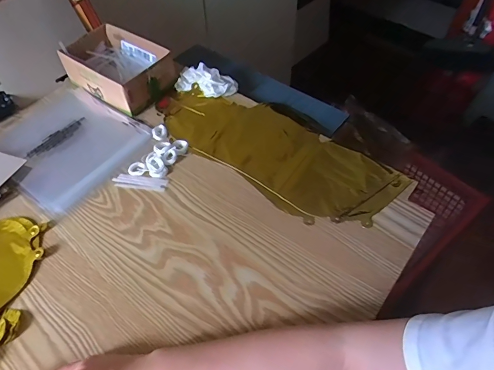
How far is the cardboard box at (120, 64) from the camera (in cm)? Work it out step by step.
Edges: (57, 50), (149, 102)
Actual size ≈ 20.6 cm
Size in the image = √((149 − 57)² + (102 − 50)²) = 106 px
Focal length ≈ 360 px
Depth = focal length × actual size / size in the image = 360 × 20.6 / 106 = 70.0 cm
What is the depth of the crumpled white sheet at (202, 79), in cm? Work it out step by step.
Edges: (179, 75), (238, 86)
Actual size ≈ 11.1 cm
Size in the image = √((238 − 179)² + (86 − 75)²) = 60 px
Depth = focal length × actual size / size in the image = 360 × 11.1 / 60 = 66.6 cm
